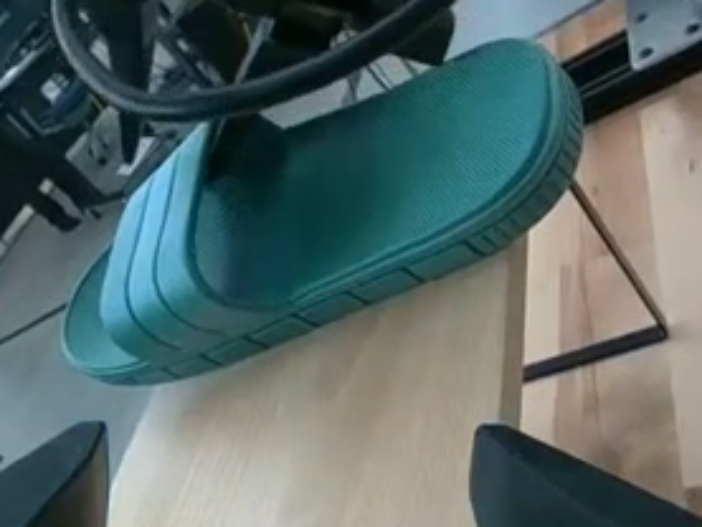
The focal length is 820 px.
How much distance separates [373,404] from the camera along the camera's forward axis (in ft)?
0.935

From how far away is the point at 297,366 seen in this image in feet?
1.091

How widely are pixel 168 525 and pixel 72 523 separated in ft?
0.795

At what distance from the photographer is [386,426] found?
0.893ft

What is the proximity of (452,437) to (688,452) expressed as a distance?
17.7 centimetres

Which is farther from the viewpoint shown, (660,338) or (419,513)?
(660,338)

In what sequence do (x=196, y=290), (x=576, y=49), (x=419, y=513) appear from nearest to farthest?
1. (x=419, y=513)
2. (x=196, y=290)
3. (x=576, y=49)

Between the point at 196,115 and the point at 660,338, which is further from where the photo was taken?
the point at 660,338

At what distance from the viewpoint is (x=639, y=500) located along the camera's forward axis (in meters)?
0.086

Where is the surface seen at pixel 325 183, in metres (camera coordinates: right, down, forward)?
(-0.012, -0.033, 0.348)

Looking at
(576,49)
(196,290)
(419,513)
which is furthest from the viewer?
(576,49)

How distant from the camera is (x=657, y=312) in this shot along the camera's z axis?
17.23 inches

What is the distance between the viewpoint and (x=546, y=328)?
493 millimetres

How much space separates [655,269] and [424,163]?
0.690 feet

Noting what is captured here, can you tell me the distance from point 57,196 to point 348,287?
429.8cm

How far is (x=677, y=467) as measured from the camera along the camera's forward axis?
0.377 meters

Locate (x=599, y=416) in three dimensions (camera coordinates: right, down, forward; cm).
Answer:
(11.9, 7.6, 42.4)

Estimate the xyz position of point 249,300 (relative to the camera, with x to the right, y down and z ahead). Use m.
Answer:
(-0.042, 0.015, 0.330)

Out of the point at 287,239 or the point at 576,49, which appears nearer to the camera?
the point at 287,239

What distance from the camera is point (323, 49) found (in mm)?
321

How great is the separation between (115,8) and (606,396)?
297 mm

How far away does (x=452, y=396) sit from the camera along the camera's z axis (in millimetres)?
264

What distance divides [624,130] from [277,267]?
1.110ft
